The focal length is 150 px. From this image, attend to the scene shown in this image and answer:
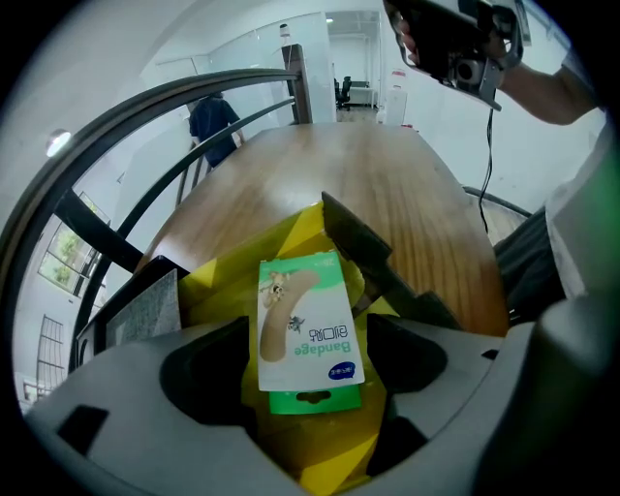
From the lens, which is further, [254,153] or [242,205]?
[254,153]

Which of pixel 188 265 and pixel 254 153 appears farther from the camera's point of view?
pixel 254 153

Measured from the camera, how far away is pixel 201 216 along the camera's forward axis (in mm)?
229

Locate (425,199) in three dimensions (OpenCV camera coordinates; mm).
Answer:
(178, -75, 188)

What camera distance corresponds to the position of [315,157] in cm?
28.2

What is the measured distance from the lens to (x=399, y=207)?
184 mm

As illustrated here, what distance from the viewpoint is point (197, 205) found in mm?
251

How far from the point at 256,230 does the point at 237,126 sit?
0.59 metres

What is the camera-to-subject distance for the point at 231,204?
0.23 meters

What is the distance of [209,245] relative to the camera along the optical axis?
0.617 ft

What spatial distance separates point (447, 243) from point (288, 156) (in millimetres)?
339

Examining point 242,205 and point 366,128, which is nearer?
point 242,205

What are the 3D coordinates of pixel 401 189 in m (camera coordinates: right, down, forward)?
(0.144, -0.093, 0.203)

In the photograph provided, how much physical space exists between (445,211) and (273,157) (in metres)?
0.36

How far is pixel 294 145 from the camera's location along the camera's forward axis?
334 millimetres

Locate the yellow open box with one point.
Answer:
(295,229)

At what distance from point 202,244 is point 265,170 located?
0.19 m

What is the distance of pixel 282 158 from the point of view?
299 mm
